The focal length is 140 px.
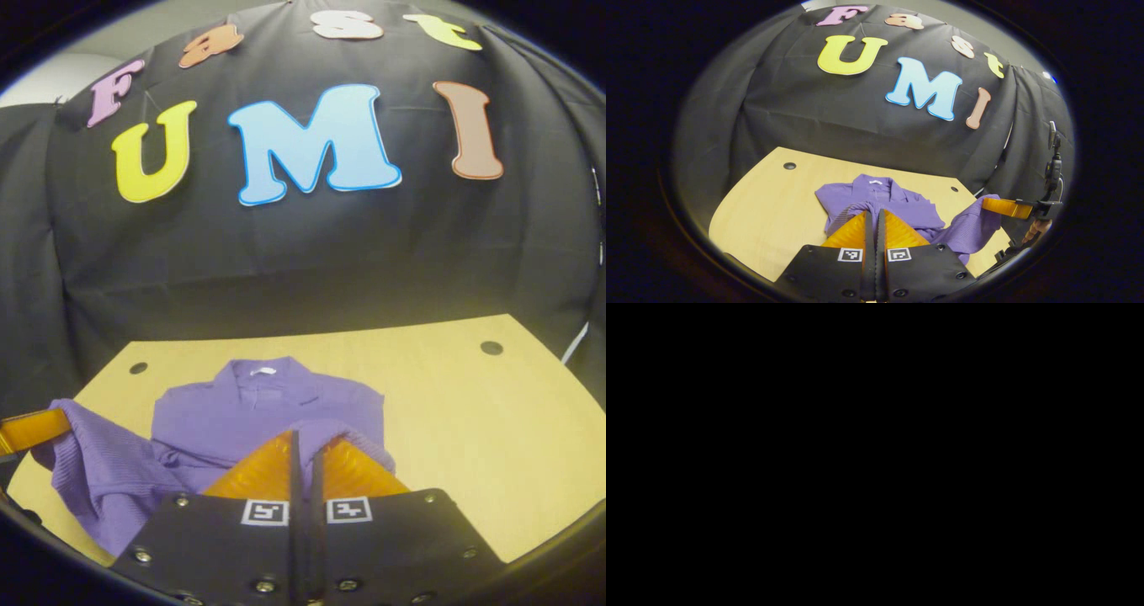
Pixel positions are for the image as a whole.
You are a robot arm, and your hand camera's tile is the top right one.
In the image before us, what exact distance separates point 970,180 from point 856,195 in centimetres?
96.0

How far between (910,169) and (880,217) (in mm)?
722

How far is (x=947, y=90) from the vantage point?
59.2 cm

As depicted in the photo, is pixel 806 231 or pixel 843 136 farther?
pixel 843 136

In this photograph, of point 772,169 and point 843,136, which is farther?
point 843,136

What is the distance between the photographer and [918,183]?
685 mm

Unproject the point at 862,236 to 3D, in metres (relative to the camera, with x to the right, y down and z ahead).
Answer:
(-0.011, 0.076, 0.090)

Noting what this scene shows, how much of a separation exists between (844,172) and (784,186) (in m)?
0.279

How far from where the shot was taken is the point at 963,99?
62.3 cm

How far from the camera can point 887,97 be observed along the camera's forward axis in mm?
607

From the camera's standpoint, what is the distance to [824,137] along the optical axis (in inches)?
26.63

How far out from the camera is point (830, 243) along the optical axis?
0.077m

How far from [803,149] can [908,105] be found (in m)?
0.637

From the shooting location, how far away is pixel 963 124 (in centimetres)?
70.1

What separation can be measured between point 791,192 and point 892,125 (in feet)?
1.847

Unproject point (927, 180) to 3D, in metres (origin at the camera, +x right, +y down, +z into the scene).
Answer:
(0.313, 0.174, 0.746)

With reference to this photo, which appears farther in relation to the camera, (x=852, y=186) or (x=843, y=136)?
(x=843, y=136)

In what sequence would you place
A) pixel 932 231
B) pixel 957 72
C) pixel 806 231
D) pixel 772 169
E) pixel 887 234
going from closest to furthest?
pixel 887 234
pixel 806 231
pixel 932 231
pixel 772 169
pixel 957 72

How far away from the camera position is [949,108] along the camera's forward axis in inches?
25.33

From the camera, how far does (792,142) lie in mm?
682

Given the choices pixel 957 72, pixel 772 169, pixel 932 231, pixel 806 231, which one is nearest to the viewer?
pixel 806 231

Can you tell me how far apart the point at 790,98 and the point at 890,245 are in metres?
0.822

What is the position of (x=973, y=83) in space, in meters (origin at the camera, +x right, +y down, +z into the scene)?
(0.634, -0.517, 0.573)
